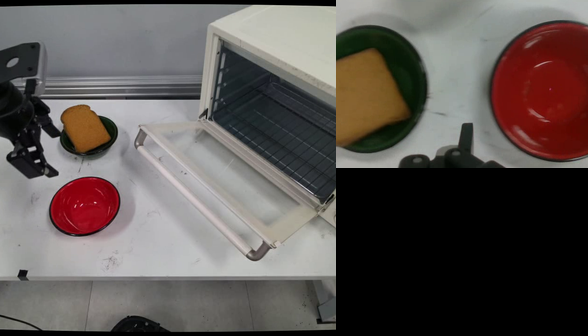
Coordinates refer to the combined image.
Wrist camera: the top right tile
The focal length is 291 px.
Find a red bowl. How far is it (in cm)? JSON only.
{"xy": [560, 89], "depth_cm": 38.0}
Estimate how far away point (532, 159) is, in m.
0.390
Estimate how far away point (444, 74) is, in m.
0.405
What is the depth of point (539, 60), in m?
0.377
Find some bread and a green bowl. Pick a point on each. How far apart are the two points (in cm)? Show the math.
Bread: at (364, 93), depth: about 36.9 cm
Green bowl: at (413, 72), depth: about 37.9 cm
Offset in the image plane: about 6.4 cm
Depth offset = 37.9 - 36.9 = 1.0 cm
Total distance = sqrt(offset in the image plane^2 + depth offset^2) = sqrt(6.4^2 + 1.0^2) = 6.5 cm
